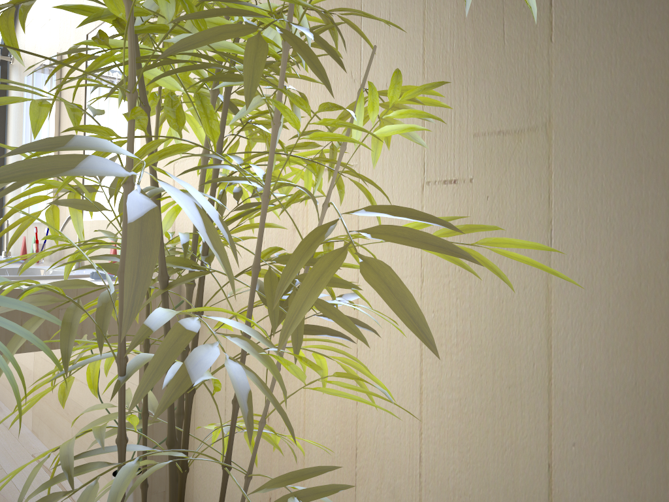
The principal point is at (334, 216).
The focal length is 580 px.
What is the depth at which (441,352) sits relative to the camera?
108cm

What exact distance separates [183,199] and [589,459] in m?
0.76

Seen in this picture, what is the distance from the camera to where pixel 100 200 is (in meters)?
2.49

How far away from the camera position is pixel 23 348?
1578 millimetres

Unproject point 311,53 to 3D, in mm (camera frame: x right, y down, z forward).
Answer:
(-18, -125, 444)

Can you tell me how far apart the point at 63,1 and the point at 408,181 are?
261 cm

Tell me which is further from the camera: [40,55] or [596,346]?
[596,346]

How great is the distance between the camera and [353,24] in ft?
2.66

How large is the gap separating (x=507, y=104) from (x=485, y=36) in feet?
0.45

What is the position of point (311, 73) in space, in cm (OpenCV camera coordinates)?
(-5, -35, 140)

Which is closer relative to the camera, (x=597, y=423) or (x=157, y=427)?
(x=597, y=423)

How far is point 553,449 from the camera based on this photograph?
2.98 ft

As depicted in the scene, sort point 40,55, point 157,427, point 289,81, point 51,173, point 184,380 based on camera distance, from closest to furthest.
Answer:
point 51,173, point 184,380, point 40,55, point 289,81, point 157,427

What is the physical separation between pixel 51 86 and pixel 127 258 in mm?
3068

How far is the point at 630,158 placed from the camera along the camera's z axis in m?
0.84

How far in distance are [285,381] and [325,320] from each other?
224mm

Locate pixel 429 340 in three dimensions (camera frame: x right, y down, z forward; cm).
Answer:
(7, 9, 44)

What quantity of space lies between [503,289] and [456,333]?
0.13 m

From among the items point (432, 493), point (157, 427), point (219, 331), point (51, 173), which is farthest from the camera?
point (157, 427)

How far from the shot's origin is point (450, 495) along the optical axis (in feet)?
3.46

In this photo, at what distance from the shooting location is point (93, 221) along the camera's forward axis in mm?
2529

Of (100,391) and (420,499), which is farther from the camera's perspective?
(100,391)

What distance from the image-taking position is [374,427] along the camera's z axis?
121cm
